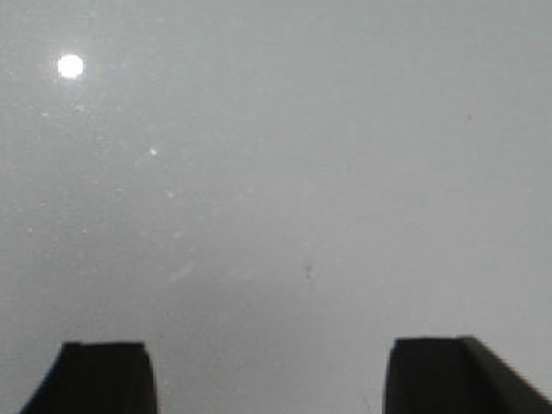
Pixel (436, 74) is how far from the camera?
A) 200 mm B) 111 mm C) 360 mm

C

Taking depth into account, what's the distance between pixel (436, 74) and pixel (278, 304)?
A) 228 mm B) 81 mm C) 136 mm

C

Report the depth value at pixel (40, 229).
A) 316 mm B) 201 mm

A

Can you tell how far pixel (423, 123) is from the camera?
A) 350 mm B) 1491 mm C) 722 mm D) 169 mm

A

